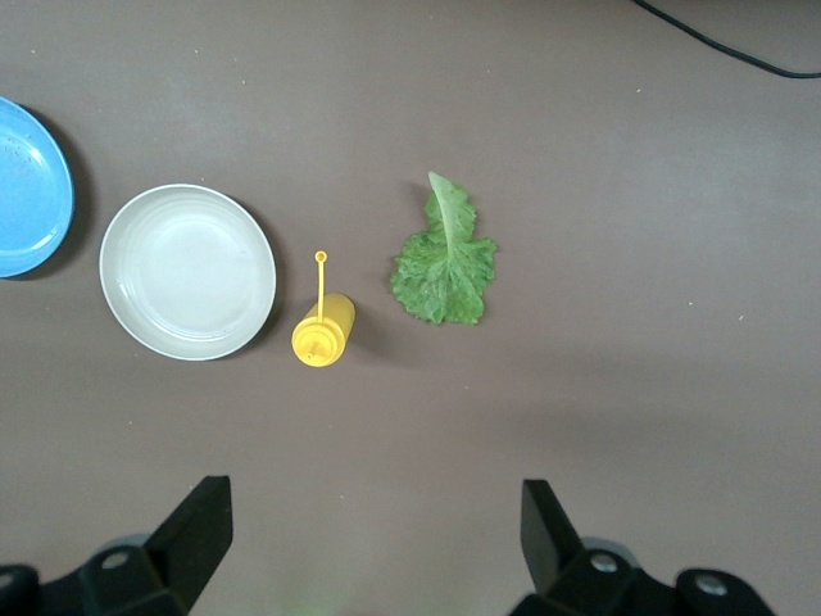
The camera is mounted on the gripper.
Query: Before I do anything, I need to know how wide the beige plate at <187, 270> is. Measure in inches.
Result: approximately 7.8in
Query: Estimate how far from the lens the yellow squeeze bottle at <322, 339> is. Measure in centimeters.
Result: approximately 43.7cm
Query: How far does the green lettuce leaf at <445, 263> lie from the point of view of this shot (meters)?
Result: approximately 0.554m
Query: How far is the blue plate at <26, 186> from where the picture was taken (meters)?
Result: approximately 0.545m
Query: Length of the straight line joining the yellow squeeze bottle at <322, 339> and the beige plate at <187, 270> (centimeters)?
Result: approximately 23.8cm
